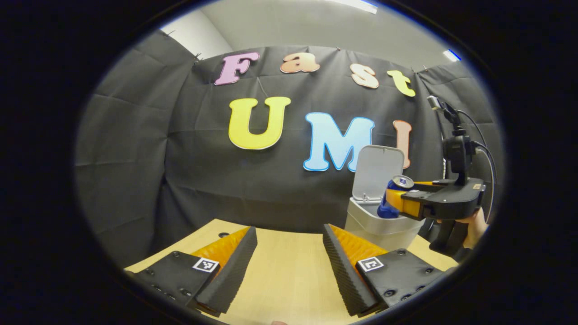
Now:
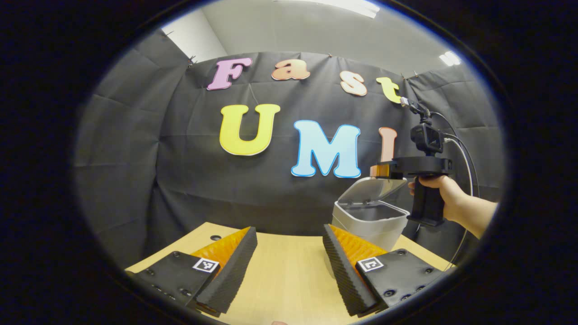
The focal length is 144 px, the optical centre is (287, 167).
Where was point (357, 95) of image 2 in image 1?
[370, 87]
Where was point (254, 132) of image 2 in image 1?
[264, 126]
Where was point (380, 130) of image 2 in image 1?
[394, 123]
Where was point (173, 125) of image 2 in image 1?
[181, 121]
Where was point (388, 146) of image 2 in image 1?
[402, 139]
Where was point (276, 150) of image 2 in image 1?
[287, 143]
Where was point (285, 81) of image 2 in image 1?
[294, 74]
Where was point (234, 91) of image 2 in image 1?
[242, 85]
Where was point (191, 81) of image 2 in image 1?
[197, 76]
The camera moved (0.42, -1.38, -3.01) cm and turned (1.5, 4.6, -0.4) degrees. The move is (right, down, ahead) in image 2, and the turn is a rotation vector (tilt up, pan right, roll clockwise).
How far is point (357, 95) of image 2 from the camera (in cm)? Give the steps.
Match in image 1: (370, 87)
Lens distortion: too large to triangulate
Estimated depth ≈ 71.1 cm
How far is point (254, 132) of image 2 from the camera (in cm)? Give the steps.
Match in image 1: (264, 126)
Lens distortion: too large to triangulate
Estimated depth ≈ 72.4 cm
